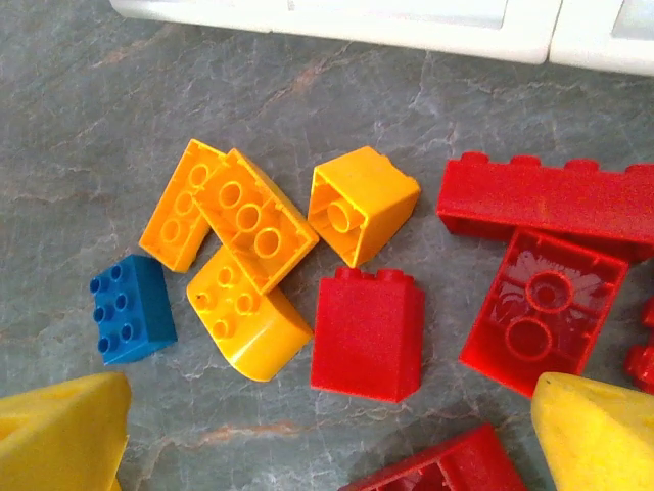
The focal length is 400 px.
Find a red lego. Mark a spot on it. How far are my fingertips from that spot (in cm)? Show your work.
Where the fingertips would meet: at (332, 392), depth ≈ 9.3 cm
Red lego: at (369, 316), depth ≈ 13.4 cm
Forward = object depth - fingertip depth = 13.4 - 9.3 = 4.1 cm
Right of the fingertips ≈ 1.2 cm
Down from the fingertips ≈ -1.0 cm
Distance = √(forward² + right² + down²) = √(4.1² + 1.2² + (-1.0)²) = 4.4 cm
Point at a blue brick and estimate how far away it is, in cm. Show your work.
Position in the image: (133, 316)
Edges: (120, 261), (140, 358)
Span in the image = √((140 - 120)² + (358 - 261)²) = 99 px
Real span ≈ 5.1 cm
Depth = focal length · real span / span in the image = 400 · 5.1 / 99 = 20.6 cm
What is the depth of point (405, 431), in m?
0.151
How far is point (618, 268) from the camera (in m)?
0.114
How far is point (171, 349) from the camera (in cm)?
20.6
